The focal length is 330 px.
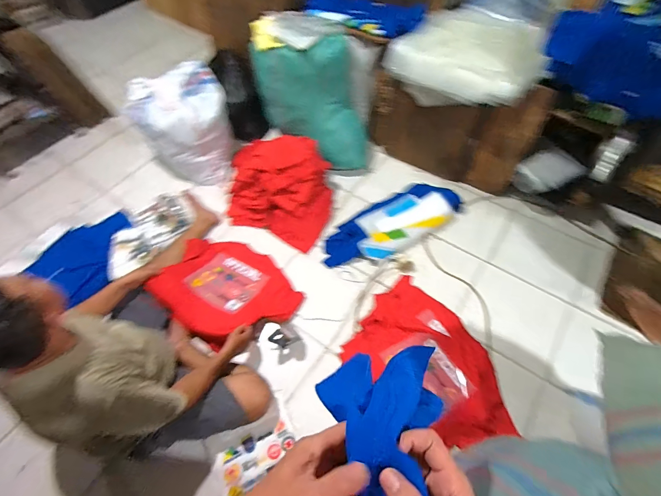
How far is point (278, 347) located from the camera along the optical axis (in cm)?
144.2

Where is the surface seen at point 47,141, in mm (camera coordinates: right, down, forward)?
(-1879, -708, 2199)

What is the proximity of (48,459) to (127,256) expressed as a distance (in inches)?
33.87

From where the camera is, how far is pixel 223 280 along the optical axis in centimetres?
159.9

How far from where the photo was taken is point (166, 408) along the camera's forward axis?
101.3 centimetres

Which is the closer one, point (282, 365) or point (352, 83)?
point (282, 365)

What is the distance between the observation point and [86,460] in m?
1.230

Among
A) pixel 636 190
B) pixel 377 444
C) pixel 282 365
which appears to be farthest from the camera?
pixel 636 190

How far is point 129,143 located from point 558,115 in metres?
2.319

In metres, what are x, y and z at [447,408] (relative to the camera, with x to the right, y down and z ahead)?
(0.450, 0.621, 1.279)

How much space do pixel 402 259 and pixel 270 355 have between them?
0.773 meters

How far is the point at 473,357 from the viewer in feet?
4.410

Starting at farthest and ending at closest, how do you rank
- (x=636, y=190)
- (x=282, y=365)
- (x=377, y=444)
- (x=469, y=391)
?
1. (x=636, y=190)
2. (x=282, y=365)
3. (x=469, y=391)
4. (x=377, y=444)

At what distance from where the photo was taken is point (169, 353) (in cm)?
122.7

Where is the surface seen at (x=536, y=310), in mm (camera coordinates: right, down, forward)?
(940, 286, 1511)

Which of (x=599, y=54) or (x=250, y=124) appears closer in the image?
(x=599, y=54)

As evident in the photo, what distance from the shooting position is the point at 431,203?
1.810 meters

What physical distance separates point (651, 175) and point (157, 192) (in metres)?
2.678

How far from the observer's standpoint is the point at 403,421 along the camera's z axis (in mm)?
324

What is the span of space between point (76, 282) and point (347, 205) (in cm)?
137.8

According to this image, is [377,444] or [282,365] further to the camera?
[282,365]

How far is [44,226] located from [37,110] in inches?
33.71

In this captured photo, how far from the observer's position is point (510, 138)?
1743 mm
